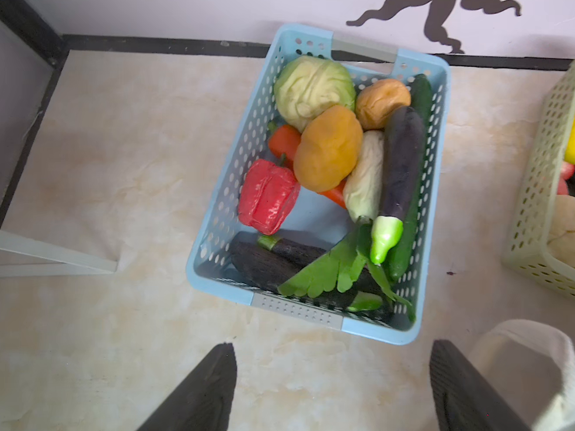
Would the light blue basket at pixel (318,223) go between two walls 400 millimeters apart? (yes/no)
Yes
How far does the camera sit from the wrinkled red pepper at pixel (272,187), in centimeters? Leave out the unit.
31.1
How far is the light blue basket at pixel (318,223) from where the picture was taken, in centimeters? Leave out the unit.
35.7
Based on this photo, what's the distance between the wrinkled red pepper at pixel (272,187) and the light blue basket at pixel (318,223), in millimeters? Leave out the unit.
78
